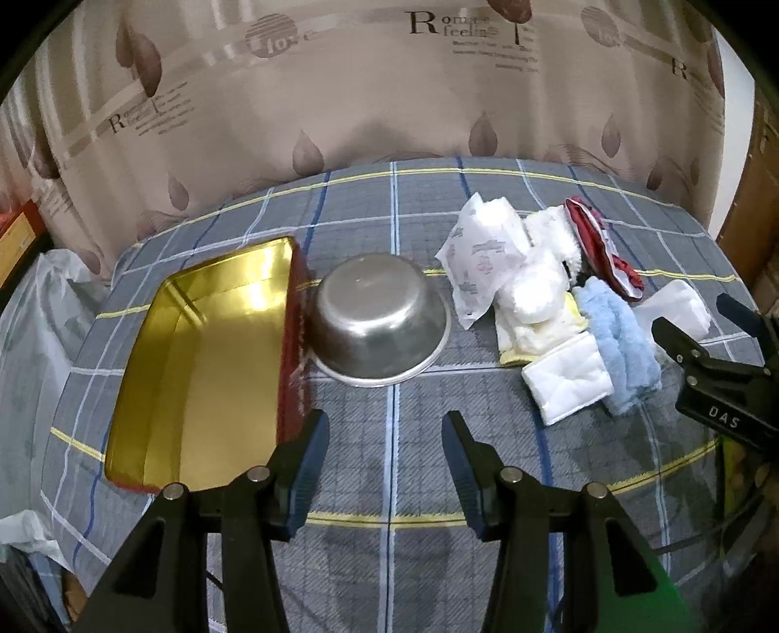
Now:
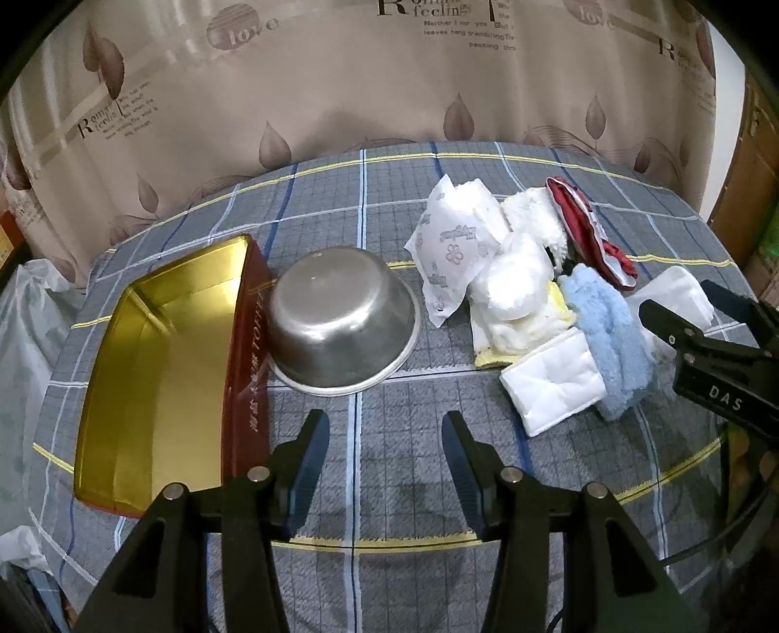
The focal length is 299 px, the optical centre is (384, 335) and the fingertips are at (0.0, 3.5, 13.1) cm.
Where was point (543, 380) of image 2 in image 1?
[559, 376]
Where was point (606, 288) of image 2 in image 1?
[615, 298]
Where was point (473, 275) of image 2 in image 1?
[500, 284]
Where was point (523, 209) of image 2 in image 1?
[543, 226]
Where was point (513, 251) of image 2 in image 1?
[535, 263]
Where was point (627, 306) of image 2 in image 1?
[634, 315]
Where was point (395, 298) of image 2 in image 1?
[431, 302]
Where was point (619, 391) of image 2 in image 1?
[624, 388]
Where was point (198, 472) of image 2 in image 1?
[234, 457]
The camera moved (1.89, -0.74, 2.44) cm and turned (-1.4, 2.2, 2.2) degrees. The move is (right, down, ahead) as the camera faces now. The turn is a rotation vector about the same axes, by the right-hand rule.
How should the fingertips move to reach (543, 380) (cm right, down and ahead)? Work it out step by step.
In image 1: (559, 376)
Lens distortion: significant, but it mostly cancels in the depth
With the camera's turn undone = (559, 376) rotated by (1.4, -2.2, -2.2) degrees = (545, 361)
Shift in y = 361 - 380 = -19 px
Pixels from centre = 361 - 335 = 26 px
Depth = (focal length * move down - pixels from centre * move ahead) / shift = (299 * (-0.74) - 26 * 2.44) / (-19) = (-221.26 - 63.44) / (-19) = -284.7 / (-19) = 15.0 cm
Right of the camera ≈ 9.0 cm
Down from the camera ≈ 2.6 cm
From the fingertips = (right, down, depth) - fingertips = (9.0, 2.6, 15.0) - (0.0, 3.5, 13.1) = (9.0, -0.9, 1.9) cm
Is that point where the fingertips would close? no
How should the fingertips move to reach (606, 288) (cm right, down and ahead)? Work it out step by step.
In image 1: (615, 298)
Lens distortion: too large to triangulate
Depth by eye ≈ 17.5 cm
Right of the camera ≈ 16.5 cm
Down from the camera ≈ -3.5 cm
From the fingertips = (right, down, depth) - fingertips = (16.5, -3.5, 17.5) - (0.0, 3.5, 13.1) = (16.5, -7.0, 4.4) cm
Is that point where the fingertips would close? no
